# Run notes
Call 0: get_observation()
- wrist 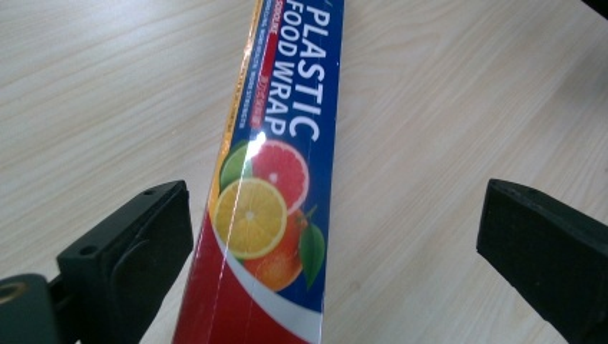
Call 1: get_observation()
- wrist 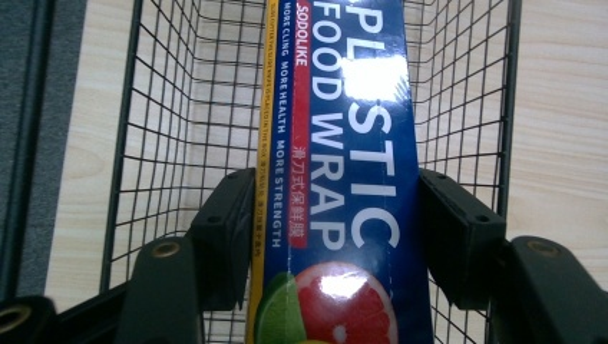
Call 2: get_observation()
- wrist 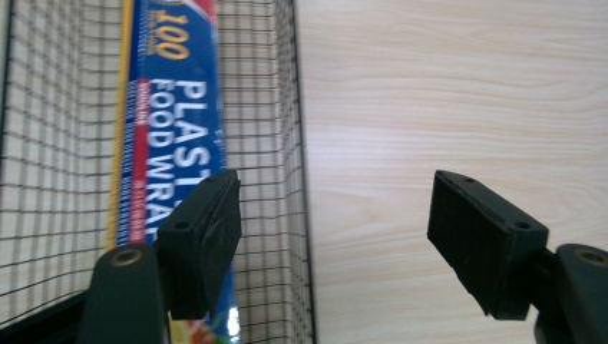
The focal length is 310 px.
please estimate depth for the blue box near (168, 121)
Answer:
15.5 cm.
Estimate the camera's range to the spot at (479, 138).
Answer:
29.7 cm.
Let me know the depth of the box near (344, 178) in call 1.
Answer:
8.6 cm.
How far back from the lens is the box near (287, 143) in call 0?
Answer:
13.4 cm.
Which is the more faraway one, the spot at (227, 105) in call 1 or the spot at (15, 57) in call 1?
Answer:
The spot at (15, 57) in call 1.
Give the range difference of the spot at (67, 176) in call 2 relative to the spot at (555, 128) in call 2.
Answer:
-10.3 cm.
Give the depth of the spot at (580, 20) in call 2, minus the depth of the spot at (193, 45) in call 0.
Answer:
13.6 cm.
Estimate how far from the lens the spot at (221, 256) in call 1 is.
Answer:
7.2 cm.
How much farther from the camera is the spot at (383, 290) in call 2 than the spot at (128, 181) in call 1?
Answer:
7.1 cm.
